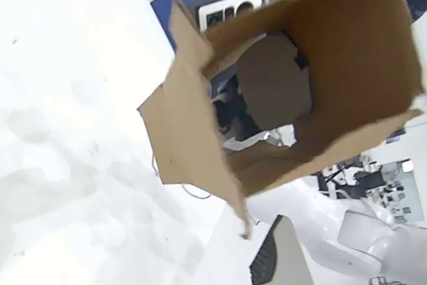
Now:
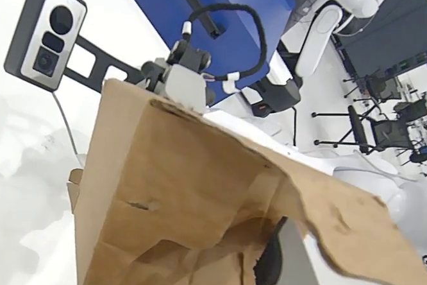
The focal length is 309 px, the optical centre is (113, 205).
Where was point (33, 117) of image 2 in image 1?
[81, 122]
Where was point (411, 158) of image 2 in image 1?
hidden
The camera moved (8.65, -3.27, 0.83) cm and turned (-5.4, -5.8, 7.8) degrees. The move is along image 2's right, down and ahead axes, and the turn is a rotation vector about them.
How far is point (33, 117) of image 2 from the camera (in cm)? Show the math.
Same point in image 1: (81, 122)
Lens distortion: small
Without the rotation = (81, 122) rotated by (5.4, 5.8, -7.8) degrees = (99, 94)
Disparity in x = 99 - 33 = 66 px
Pixels from centre = 99 - 113 = -14 px
Depth = (focal length * move right - pixels from centre * move ahead) / disparity = (309 * 8.65 - (-14) * 0.83) / 66 = (2672.85 - (-11.62)) / 66 = 2684.47 / 66 = 40.7 cm
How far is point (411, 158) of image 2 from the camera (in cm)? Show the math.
Same point in image 1: hidden, so can't triangulate
Estimated depth: about 440.2 cm
